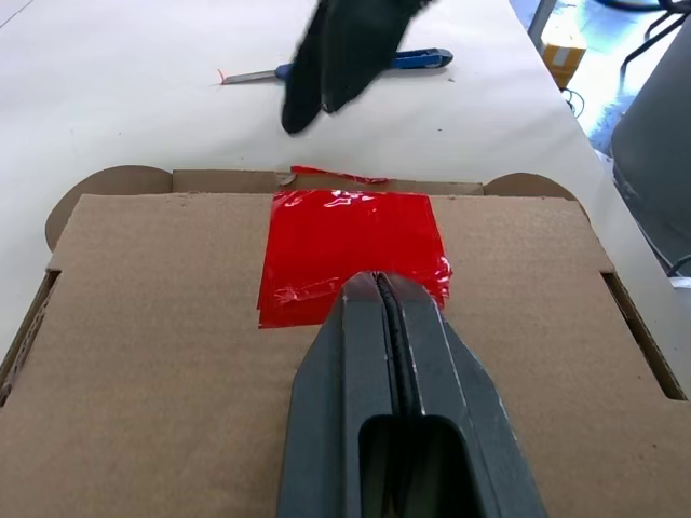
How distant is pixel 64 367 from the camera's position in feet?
0.303

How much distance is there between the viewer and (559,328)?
105 mm

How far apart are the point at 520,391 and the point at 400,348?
0.149 feet

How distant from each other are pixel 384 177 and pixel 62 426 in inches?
7.58

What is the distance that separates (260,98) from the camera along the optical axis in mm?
292

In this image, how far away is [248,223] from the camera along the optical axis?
11.7cm

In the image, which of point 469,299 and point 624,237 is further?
point 624,237

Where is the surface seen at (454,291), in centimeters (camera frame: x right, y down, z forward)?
(2.8, 0.8, 11.1)

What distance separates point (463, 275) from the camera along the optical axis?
4.50 inches

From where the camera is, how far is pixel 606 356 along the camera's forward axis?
0.329 feet

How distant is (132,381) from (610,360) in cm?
10.9

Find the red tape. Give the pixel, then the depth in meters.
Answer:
(352, 250), 0.113 meters

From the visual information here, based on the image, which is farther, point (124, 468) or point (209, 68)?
point (209, 68)

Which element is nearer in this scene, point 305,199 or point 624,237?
point 305,199

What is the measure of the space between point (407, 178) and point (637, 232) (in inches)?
4.93

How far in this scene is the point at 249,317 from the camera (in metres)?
0.102

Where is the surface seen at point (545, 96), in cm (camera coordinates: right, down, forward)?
(14.3, -11.7, 30.1)

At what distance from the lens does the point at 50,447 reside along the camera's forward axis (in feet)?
0.270
